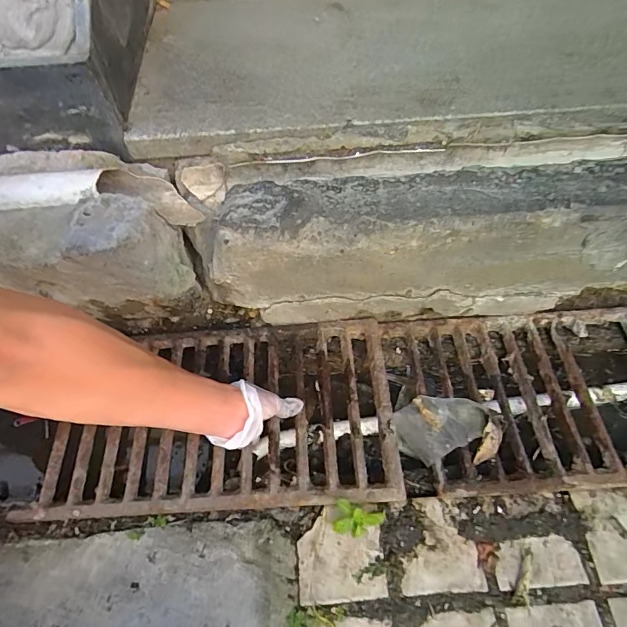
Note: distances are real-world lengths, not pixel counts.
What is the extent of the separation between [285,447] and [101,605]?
266 millimetres

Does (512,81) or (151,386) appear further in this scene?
(512,81)

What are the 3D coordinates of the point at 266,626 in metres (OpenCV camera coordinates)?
(-0.050, 0.333, 0.441)

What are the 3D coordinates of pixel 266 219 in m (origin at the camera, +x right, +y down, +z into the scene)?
(-0.054, -0.106, 0.467)

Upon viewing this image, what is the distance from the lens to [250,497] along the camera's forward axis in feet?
1.609

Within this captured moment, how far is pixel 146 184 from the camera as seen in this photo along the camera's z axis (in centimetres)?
56.9

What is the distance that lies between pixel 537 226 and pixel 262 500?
44.2 centimetres

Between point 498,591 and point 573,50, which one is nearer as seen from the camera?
point 498,591

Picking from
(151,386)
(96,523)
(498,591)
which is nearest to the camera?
(151,386)

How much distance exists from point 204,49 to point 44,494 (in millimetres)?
683

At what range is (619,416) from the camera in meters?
0.594

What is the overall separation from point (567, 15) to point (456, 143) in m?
0.312

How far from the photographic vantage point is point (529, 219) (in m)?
0.450

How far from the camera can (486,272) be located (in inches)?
20.83

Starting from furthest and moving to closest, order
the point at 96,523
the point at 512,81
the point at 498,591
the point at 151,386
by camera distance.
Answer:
the point at 512,81
the point at 96,523
the point at 498,591
the point at 151,386

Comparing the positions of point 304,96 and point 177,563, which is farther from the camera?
point 304,96

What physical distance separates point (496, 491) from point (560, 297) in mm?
290

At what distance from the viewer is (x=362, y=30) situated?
639 millimetres

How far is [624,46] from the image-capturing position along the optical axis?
577 millimetres

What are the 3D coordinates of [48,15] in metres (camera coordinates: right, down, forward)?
(-0.318, -0.357, 0.496)

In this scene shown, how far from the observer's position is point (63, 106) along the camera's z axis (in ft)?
1.690

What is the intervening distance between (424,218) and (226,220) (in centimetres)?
22.3

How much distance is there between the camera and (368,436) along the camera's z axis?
23.12 inches
